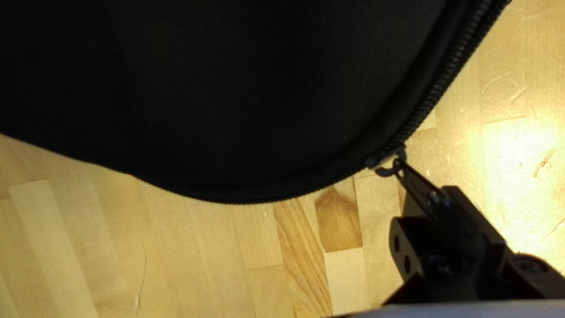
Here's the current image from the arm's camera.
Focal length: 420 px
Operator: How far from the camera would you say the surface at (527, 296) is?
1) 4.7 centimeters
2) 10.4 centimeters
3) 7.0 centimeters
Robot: 2
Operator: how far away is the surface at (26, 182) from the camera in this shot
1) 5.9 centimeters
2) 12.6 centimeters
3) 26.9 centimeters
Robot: 3
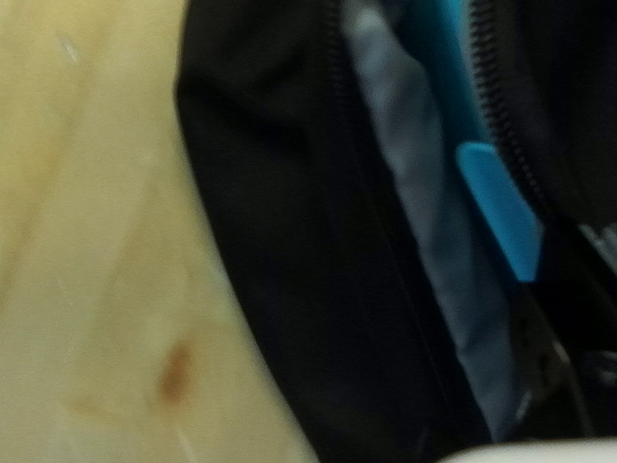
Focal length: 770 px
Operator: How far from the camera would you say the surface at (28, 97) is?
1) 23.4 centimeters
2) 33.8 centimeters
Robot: 1
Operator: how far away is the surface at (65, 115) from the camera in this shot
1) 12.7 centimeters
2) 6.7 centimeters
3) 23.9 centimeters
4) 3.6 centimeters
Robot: 3
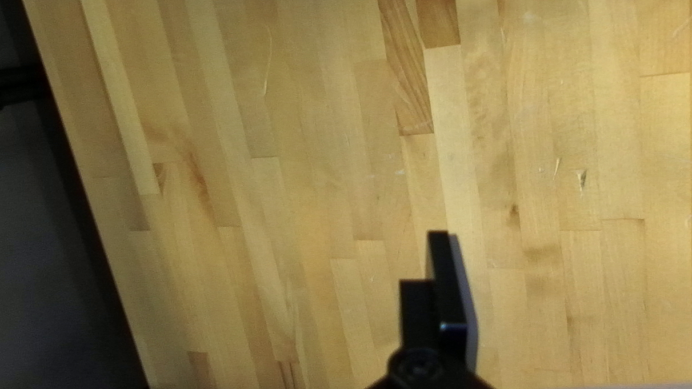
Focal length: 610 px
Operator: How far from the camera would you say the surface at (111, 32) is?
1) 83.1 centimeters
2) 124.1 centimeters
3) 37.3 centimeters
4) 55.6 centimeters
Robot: 4
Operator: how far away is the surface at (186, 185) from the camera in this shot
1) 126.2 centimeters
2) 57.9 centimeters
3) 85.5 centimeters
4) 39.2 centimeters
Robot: 2
